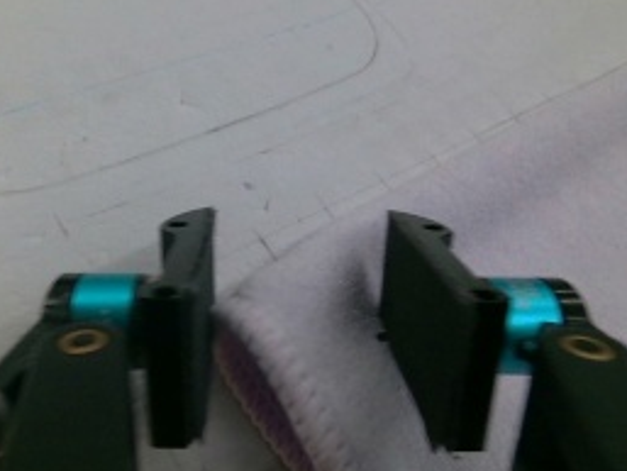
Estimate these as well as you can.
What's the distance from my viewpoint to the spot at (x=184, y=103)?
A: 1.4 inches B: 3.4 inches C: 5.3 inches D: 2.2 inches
C
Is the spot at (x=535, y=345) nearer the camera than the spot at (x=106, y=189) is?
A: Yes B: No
A
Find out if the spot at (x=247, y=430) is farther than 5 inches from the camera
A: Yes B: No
B
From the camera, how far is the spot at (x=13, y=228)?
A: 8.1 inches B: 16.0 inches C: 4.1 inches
C
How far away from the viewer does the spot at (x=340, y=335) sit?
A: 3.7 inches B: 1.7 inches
A
